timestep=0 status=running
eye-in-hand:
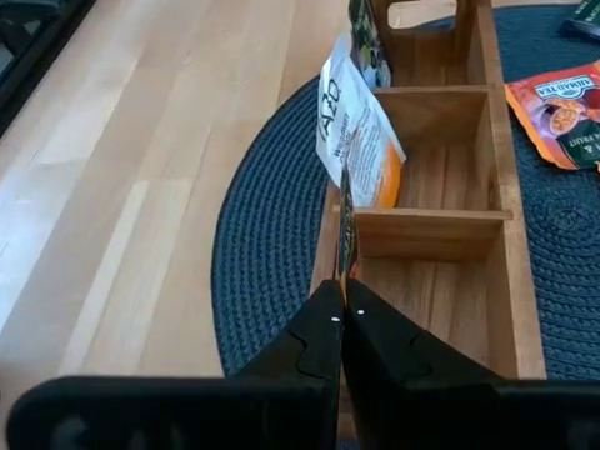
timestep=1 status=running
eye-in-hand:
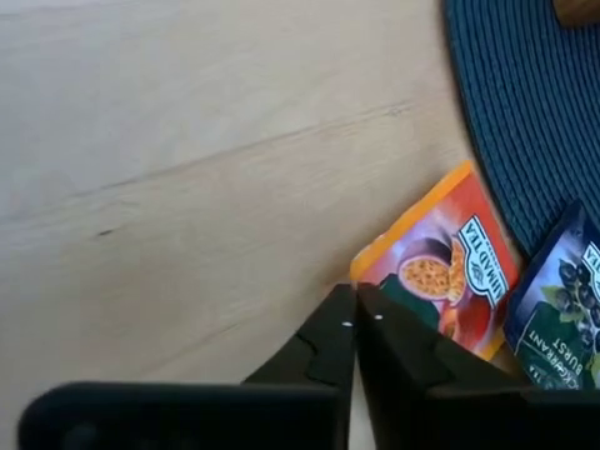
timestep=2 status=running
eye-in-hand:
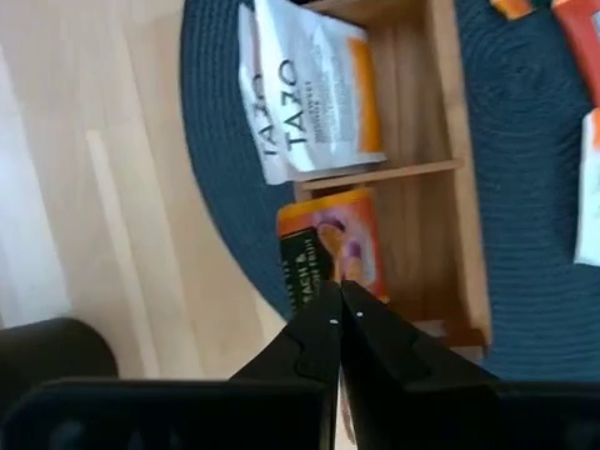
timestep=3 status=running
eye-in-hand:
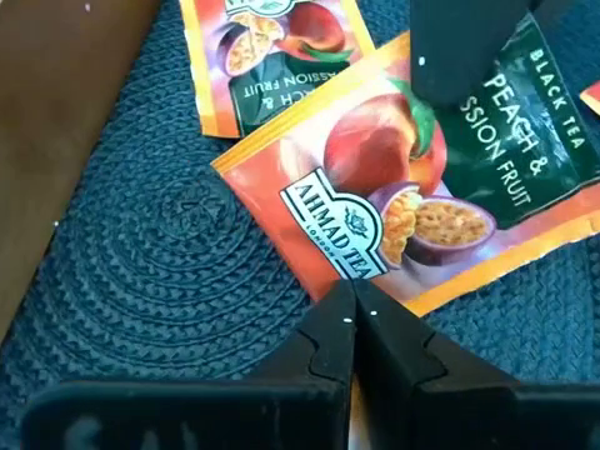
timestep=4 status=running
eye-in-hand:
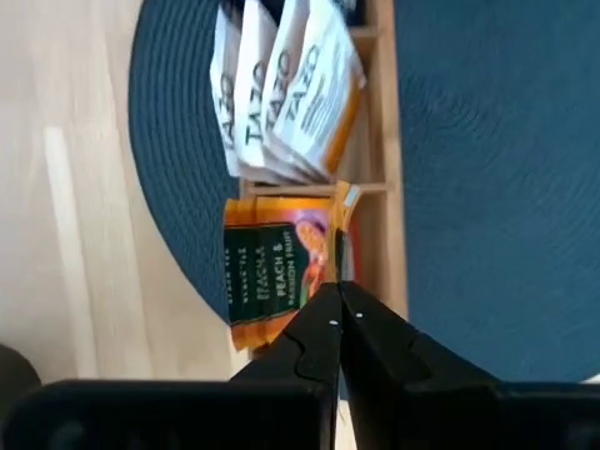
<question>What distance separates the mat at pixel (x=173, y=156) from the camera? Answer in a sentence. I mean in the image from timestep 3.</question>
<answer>The mat at pixel (x=173, y=156) appears at a camera distance of 4.7 inches.</answer>
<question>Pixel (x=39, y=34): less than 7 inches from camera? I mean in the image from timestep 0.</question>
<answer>Nope.</answer>
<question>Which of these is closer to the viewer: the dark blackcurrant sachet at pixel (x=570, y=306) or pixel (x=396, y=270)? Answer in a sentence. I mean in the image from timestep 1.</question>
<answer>Checking the dark blackcurrant sachet at pixel (x=570, y=306) against pixel (x=396, y=270), the one with less depth is pixel (x=396, y=270).</answer>
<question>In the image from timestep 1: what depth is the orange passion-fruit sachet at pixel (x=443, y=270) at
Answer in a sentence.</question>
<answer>The camera is separated from the orange passion-fruit sachet at pixel (x=443, y=270) by 5.1 inches.</answer>
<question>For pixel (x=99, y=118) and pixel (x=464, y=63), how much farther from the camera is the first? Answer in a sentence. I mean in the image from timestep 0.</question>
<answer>The extra depth of pixel (x=99, y=118) over pixel (x=464, y=63) is 2.7 inches.</answer>
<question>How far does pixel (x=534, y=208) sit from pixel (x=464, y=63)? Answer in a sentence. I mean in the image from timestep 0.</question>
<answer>distance from pixel (x=464, y=63) to pixel (x=534, y=208) is roughly 4.2 inches</answer>
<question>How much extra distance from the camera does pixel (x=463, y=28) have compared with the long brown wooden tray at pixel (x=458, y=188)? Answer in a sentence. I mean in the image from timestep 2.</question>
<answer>The difference in camera distance, pixel (x=463, y=28) minus the long brown wooden tray at pixel (x=458, y=188), is 1.3 inches.</answer>
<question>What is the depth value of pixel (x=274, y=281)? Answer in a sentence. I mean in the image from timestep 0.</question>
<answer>The depth of pixel (x=274, y=281) is 8.3 inches.</answer>
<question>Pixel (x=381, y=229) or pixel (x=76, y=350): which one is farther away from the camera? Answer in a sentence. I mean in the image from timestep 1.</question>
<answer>Of pixel (x=381, y=229) and pixel (x=76, y=350), the more remote from the camera is pixel (x=381, y=229).</answer>
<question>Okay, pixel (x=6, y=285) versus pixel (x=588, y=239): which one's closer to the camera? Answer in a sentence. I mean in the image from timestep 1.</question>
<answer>Pixel (x=6, y=285) and pixel (x=588, y=239) differ in depth, and the closer of them is pixel (x=6, y=285).</answer>
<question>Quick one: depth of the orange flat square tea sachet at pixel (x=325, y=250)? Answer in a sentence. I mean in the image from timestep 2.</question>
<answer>The orange flat square tea sachet at pixel (x=325, y=250) appears at a camera distance of 7.0 inches.</answer>
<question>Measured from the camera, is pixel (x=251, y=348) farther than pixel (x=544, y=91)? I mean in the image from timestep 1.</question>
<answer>Nope.</answer>
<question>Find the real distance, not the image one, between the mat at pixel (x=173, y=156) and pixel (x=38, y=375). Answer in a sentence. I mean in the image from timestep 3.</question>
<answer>The distance from the mat at pixel (x=173, y=156) to pixel (x=38, y=375) is 2.6 inches.</answer>
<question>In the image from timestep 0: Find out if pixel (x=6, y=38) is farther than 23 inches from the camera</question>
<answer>Nope.</answer>
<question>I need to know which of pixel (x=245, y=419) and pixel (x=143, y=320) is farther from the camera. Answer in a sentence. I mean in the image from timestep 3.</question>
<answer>Of pixel (x=245, y=419) and pixel (x=143, y=320), the one with the larger depth is pixel (x=143, y=320).</answer>
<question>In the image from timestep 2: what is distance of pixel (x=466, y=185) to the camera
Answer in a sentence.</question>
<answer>The distance from the camera to pixel (x=466, y=185) is 6.8 inches.</answer>
